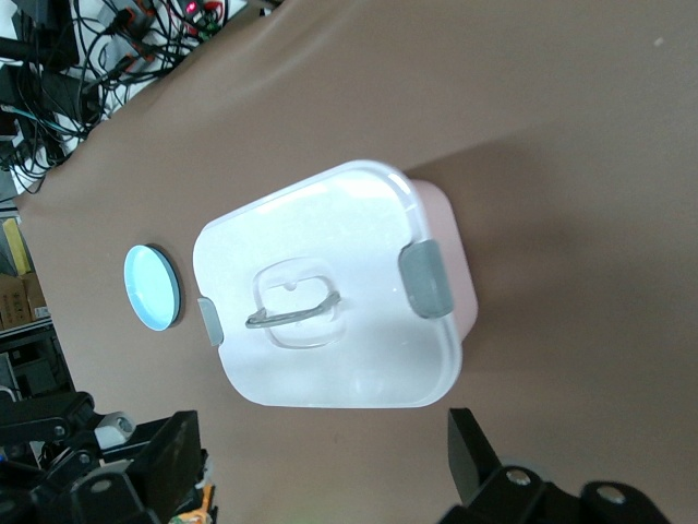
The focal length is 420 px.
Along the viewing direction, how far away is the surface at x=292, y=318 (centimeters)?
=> Its depth is about 43.4 centimeters.
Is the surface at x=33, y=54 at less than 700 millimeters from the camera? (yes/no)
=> No.
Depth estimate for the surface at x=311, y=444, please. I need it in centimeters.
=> It's 72.3 centimeters away.
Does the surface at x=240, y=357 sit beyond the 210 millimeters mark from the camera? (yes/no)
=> Yes.
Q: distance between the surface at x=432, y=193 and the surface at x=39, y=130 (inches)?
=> Roughly 39.8 inches.
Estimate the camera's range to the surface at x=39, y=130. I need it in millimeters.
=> It's roughly 989 millimeters from the lens.
